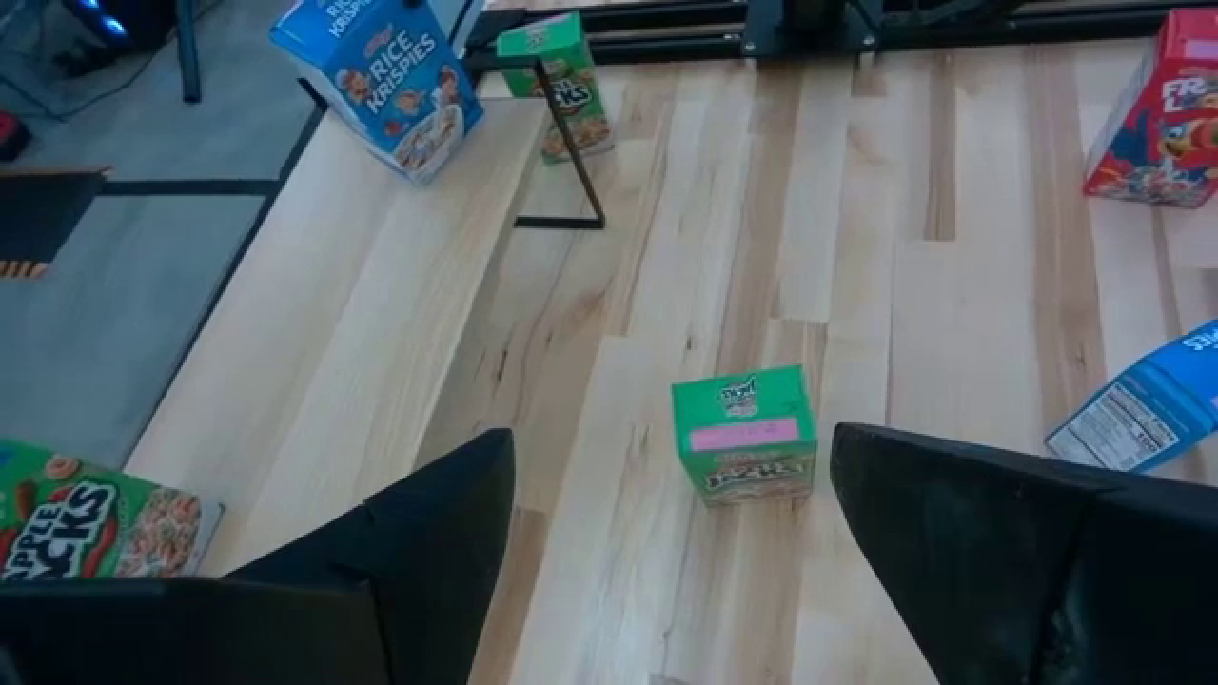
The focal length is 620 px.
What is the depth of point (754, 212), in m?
0.534
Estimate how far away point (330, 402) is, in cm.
35.9
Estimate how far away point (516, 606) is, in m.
0.427
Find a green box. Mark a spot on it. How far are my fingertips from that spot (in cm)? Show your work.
Where the fingertips would meet: pixel (671, 455), depth ≈ 11.0 cm
Green box: pixel (745, 436), depth ≈ 31.8 cm
Ahead = object depth − fingertip depth = 31.8 − 11.0 = 20.8 cm
Right of the fingertips ≈ 5.7 cm
Down from the fingertips ≈ 2.7 cm
Straight-line distance = √(ahead² + right² + down²) = √(20.8² + 5.7² + 2.7²) = 21.7 cm
